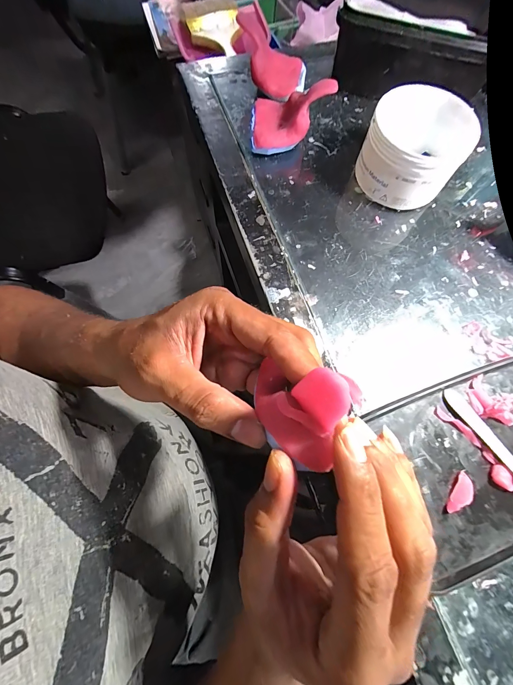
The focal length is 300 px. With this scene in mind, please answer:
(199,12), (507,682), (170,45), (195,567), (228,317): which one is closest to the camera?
(228,317)

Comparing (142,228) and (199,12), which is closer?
(199,12)

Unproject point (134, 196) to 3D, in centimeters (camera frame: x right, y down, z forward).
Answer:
(-52.4, -63.0, 130.6)

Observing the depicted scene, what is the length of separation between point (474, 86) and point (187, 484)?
0.513m

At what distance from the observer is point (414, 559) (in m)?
0.110

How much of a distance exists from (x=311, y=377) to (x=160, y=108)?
4.622ft

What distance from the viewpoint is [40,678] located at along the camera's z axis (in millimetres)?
133

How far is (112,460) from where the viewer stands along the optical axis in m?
0.224

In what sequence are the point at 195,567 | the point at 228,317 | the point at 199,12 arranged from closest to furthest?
the point at 228,317 < the point at 195,567 < the point at 199,12

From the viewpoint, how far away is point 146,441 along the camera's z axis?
0.275 metres

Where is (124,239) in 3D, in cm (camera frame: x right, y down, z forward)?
(-50.9, -39.9, 117.0)

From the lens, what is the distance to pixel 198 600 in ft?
0.970

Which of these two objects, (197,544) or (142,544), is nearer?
(142,544)

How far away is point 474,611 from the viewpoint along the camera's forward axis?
0.196m

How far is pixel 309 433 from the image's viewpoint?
0.127 metres

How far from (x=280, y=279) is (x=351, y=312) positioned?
0.070 metres

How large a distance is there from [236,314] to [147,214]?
1.283 metres

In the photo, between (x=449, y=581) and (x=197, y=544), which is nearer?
(x=449, y=581)

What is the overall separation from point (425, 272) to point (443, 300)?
0.031 m

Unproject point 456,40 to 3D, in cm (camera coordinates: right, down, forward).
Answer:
(19.2, -29.0, 28.3)

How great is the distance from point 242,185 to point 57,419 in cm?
26.5

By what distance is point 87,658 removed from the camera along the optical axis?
150mm

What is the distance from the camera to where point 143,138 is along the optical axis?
4.184 feet
